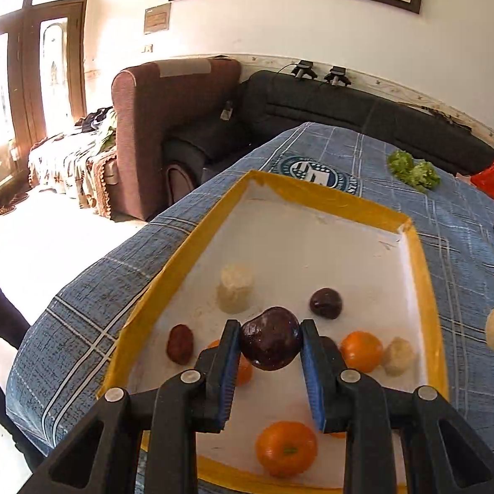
distance from the yellow tray @ (424, 271) to the dark plum @ (270, 343) is roughly 8.1 inches
A gripper closing on the dark plum @ (270, 343) needs an opening of about 1.1 inches.
